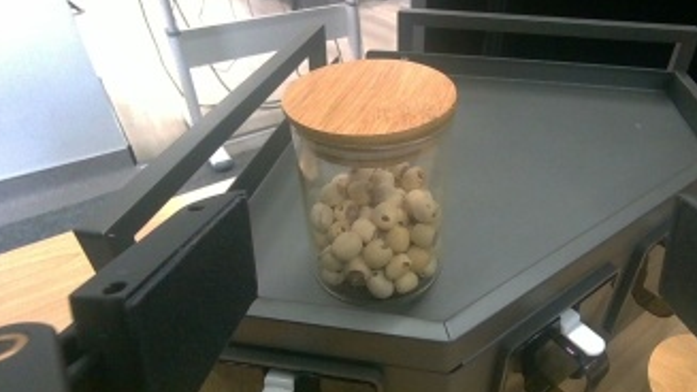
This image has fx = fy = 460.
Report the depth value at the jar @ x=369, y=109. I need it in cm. Around 16 centimetres
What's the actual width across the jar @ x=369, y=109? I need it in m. Around 0.05 metres
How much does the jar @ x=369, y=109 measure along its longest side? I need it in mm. Around 100 millimetres
